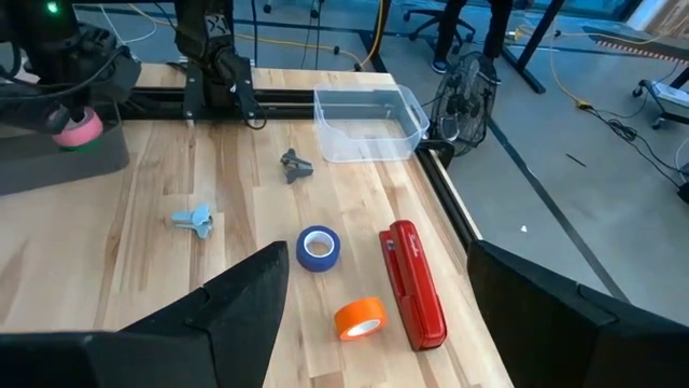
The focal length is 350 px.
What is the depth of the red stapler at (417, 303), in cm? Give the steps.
Actual span ≈ 17.0 cm
Edge pixels: (393, 223), (432, 348)
Span in the image = √((432 - 393)² + (348 - 223)²) = 131 px
Distance = focal length × actual span / span in the image = 350 × 17.0 / 131 = 45.4 cm
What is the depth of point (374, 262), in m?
0.517
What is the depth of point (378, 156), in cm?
65.9
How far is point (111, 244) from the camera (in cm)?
45.6
